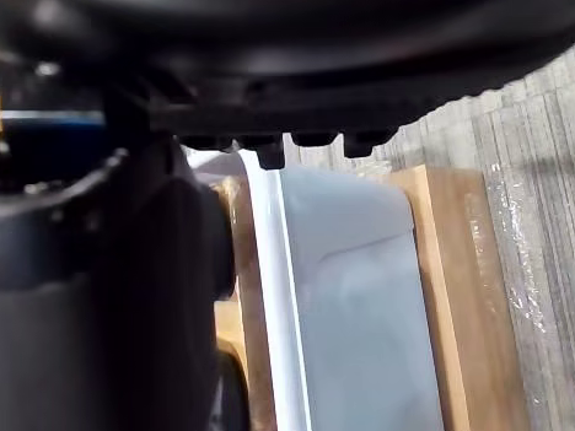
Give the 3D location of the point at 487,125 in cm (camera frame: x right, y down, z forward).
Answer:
(36.1, -16.2, 71.2)

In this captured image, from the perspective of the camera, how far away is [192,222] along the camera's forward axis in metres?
0.068

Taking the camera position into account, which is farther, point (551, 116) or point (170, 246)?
point (551, 116)

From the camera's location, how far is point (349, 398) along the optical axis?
417 mm

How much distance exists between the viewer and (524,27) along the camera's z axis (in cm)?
5.4

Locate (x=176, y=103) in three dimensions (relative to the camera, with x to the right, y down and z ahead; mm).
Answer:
(-20, -20, 64)

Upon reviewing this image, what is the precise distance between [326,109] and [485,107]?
2.465ft

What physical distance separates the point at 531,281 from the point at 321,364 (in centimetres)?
49.0

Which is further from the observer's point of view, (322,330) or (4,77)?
(322,330)

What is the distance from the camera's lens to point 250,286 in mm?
394

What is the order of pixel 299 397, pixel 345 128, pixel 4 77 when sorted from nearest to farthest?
pixel 4 77, pixel 345 128, pixel 299 397

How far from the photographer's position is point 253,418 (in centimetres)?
37.4

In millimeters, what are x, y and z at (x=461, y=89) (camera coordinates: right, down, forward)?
(29, -21, 65)

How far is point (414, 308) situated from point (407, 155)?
1.255 feet

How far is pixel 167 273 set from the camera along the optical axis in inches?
2.37

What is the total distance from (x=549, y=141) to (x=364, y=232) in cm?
38.8

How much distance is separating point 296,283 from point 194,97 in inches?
12.35

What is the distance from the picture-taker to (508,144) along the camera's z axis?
68.9 centimetres

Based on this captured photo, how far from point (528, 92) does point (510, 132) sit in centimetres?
6.7

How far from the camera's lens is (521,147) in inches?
26.56

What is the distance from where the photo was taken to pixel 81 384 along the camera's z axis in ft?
0.155

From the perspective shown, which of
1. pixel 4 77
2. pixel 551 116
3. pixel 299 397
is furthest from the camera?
pixel 551 116

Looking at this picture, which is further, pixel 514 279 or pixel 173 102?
pixel 514 279
